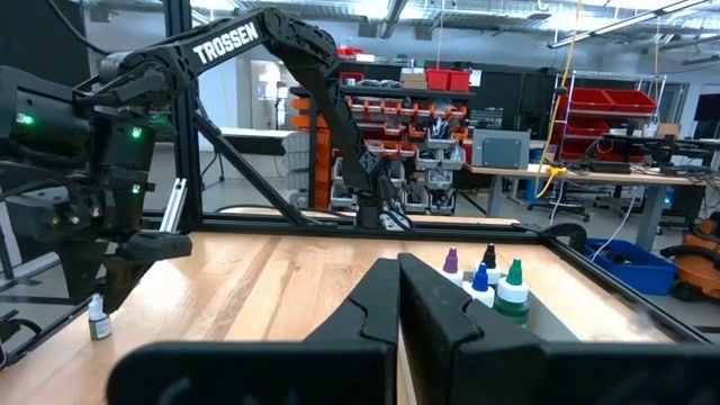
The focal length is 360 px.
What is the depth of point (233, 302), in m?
0.48
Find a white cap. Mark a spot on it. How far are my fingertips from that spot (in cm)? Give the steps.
Where the fingertips would meet: pixel (397, 266), depth: about 10.9 cm
White cap: pixel (513, 293), depth: about 34.1 cm
Forward = object depth - fingertip depth = 34.1 - 10.9 = 23.2 cm
Right of the fingertips: about 13.3 cm
Down from the fingertips: about 6.5 cm
Distance = sqrt(forward^2 + right^2 + down^2) = sqrt(23.2^2 + 13.3^2 + 6.5^2) = 27.5 cm
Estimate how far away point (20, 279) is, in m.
2.18
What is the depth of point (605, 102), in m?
3.59
